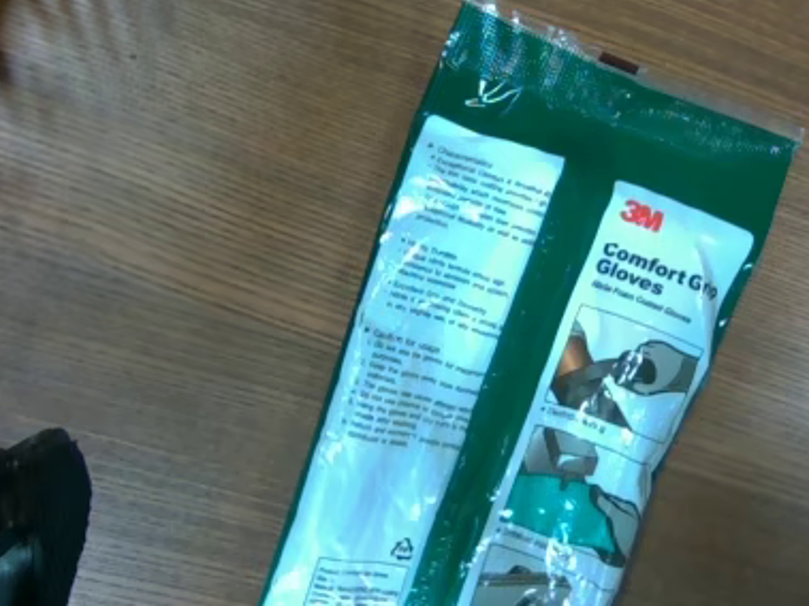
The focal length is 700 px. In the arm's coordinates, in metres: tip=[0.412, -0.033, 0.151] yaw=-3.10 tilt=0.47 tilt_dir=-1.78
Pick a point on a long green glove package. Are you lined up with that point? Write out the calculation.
Long green glove package: pixel (579, 210)
Going straight down, the gripper lands at: (422, 317)
Gap right in the image ≈ 0.055 m
Gap up in the image ≈ 0.039 m
Image right, in the arm's axes = (cos(yaw), sin(yaw)) = (cos(-3.10), sin(-3.10)) = (-0.999, -0.042)
Image up, in the arm's axes = (-sin(yaw), cos(yaw)) = (0.042, -0.999)
Move = gap right × image right + gap up × image up = 0.055 × (-0.999, -0.042) + 0.039 × (0.042, -0.999) = (-0.053, -0.041) m
Goal = tip + move = (0.412, -0.033) + (-0.053, -0.041) = (0.359, -0.074) m
Length of the move = √((-0.053)² + (-0.041)²) = 0.067 m
Lined up (within 0.02 m)? 0.067 ≥ 0.02, so no
